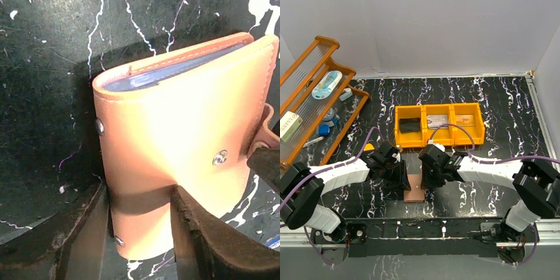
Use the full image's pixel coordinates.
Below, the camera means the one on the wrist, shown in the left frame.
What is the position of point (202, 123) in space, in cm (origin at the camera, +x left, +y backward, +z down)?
(-2.5, -13.0, -0.6)

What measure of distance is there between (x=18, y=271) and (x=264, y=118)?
138 millimetres

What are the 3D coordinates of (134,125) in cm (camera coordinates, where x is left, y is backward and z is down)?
(0.2, -11.4, -0.5)

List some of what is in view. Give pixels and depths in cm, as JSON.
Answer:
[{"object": "salmon-pink card holder", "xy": [178, 127], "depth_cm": 12.3}]

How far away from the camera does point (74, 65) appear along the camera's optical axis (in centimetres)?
10.9

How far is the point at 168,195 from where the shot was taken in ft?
0.475

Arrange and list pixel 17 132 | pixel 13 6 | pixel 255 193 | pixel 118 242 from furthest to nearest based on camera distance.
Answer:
pixel 255 193 > pixel 118 242 > pixel 17 132 > pixel 13 6

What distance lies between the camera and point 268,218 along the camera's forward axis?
0.281 metres

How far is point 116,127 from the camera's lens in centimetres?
11.4

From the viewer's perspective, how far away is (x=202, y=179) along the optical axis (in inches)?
6.00

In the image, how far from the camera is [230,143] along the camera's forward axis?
149 millimetres

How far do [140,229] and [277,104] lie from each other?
102 mm

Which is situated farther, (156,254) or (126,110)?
(156,254)

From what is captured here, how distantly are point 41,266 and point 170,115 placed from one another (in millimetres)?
74

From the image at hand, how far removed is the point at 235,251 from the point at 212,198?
3.78 inches

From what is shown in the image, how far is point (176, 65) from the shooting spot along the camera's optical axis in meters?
0.119

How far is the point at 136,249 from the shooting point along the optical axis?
16.5 cm

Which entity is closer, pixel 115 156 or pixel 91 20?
pixel 91 20
